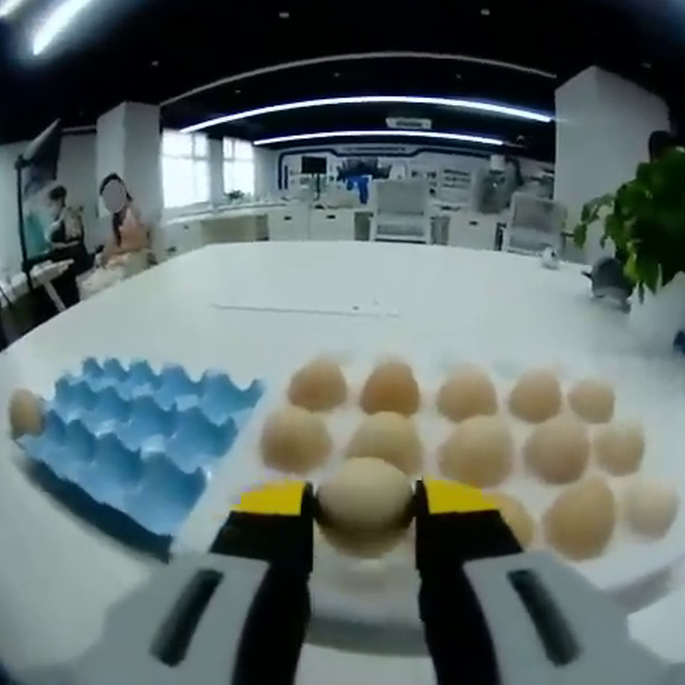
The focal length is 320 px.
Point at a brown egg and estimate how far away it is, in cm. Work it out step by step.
Position in the image: (389, 390)
Opposite edges: (363, 388), (417, 388)
Apparent span = 417 - 363 = 54 px
Real span ~ 3.6 cm
Depth = focal length * real span / apparent span = 320 * 3.6 / 54 = 21.3 cm
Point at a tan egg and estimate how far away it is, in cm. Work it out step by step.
Position in the image: (386, 435)
Opposite edges: (356, 430), (421, 449)
Apparent span = sqrt((421 - 356)**2 + (449 - 430)**2) = 68 px
Real span ~ 3.7 cm
Depth = focal length * real span / apparent span = 320 * 3.7 / 68 = 17.4 cm
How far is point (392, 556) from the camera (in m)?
0.11
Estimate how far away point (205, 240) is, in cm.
276.6
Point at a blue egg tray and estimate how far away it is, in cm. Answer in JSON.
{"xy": [136, 435], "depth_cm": 17.6}
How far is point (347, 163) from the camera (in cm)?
500.4
